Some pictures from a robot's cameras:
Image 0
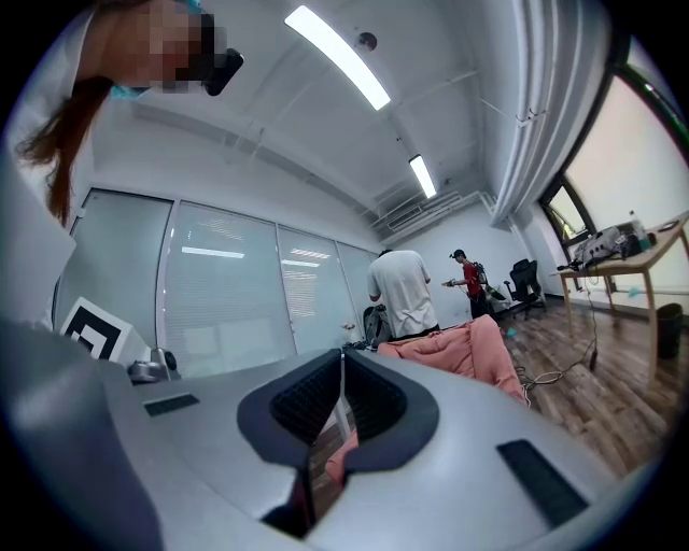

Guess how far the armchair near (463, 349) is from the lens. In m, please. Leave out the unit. 0.62
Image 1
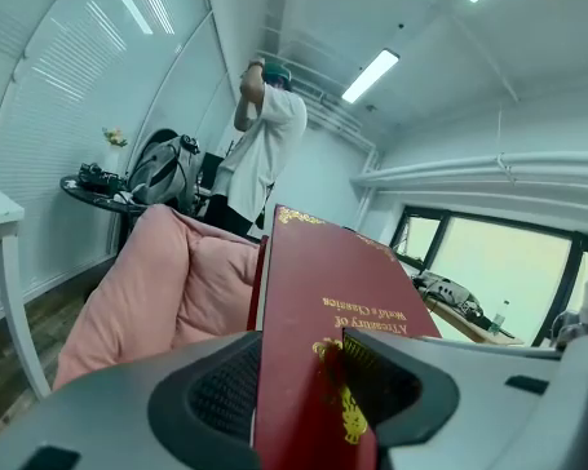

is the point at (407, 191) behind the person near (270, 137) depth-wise Yes.
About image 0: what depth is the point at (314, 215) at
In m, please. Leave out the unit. 2.57
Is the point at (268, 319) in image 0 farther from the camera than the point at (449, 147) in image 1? No.
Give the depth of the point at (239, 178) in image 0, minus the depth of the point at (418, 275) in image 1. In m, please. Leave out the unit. 0.33
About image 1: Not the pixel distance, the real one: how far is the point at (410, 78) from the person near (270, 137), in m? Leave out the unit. 2.54
